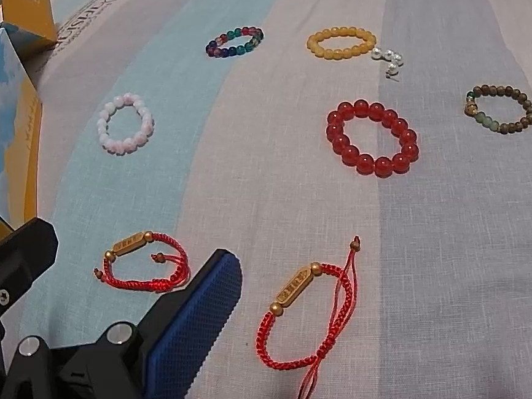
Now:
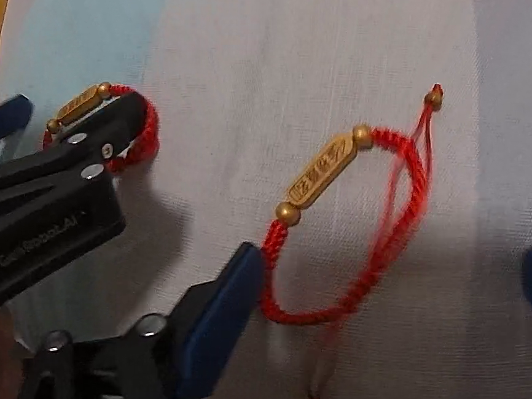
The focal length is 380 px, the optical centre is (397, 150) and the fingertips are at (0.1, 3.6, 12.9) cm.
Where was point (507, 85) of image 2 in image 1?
[397, 234]
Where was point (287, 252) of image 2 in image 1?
[275, 331]
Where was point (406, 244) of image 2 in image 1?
[345, 324]
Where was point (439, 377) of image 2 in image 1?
[368, 393]
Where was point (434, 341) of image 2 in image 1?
[363, 374]
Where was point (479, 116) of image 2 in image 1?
[381, 254]
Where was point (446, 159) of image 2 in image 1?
[363, 278]
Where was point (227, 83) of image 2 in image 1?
[235, 238]
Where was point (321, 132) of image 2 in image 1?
[293, 266]
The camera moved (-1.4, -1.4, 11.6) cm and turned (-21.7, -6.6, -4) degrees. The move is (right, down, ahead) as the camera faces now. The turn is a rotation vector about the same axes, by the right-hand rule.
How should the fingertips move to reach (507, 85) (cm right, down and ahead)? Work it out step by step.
Same point in image 1: (397, 234)
Lens distortion: small
Corrected for the turn = (397, 234) rotated by (21.7, 6.6, 4) degrees = (440, 90)
Shift in x = 440 - 507 = -67 px
Pixels from centre = 440 - 397 = 43 px
Depth = (focal length * move right - pixels from centre * move ahead) / shift = (380 * (-1.4) - 43 * 11.6) / (-67) = (-532 - 498.8) / (-67) = -1030.8 / (-67) = 15.4 cm
Right of the camera ~ 4.6 cm
Down from the camera ~ -2.8 cm
Offset = (right, down, depth) - fingertips = (4.6, -2.8, 15.4) - (0.1, 3.6, 12.9) = (4.5, -6.4, 2.5) cm
Between the fingers? no
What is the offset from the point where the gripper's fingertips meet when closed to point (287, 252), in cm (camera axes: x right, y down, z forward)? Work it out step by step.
Same point in image 1: (275, 331)
Lens distortion: too large to triangulate
Estimated depth ~ 12.5 cm
Right of the camera ~ -3.8 cm
Down from the camera ~ 3.5 cm
Offset = (right, down, depth) - fingertips = (-3.8, 3.5, 12.5) - (0.1, 3.6, 12.9) = (-3.9, -0.1, -0.4) cm
Between the fingers? maybe
